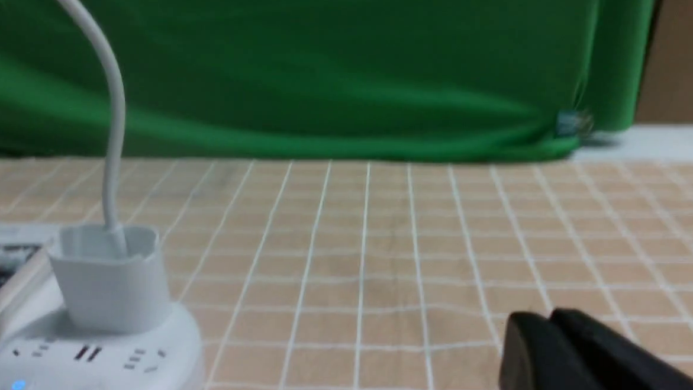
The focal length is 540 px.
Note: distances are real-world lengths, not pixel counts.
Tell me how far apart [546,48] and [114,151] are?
46.6 centimetres

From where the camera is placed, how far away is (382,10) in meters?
0.592

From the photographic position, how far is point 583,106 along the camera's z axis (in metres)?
0.637

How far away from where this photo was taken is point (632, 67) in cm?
61.5

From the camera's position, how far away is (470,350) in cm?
37.2

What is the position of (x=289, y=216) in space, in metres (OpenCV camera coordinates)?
(-0.058, 0.023, 0.551)

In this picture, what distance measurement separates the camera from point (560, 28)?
0.583 meters

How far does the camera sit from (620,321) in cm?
39.1

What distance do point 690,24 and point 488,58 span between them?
255 millimetres

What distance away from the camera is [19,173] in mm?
659

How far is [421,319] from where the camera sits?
15.84 inches

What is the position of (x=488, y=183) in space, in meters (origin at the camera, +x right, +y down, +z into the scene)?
(0.158, -0.013, 0.596)

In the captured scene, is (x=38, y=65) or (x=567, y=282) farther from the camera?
(x=38, y=65)

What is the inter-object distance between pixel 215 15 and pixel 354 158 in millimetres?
228

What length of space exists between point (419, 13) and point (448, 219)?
9.03 inches

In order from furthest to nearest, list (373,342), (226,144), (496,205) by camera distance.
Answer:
(226,144) → (496,205) → (373,342)

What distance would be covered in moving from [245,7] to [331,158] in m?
0.198

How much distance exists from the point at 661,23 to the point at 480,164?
0.886 feet

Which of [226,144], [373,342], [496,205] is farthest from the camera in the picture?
[226,144]

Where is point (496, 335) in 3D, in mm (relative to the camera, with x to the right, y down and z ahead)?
(108, 101, 383)

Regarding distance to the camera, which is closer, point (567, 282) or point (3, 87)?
point (567, 282)

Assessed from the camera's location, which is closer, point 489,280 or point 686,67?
point 489,280

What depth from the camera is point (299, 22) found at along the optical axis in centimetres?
60.7
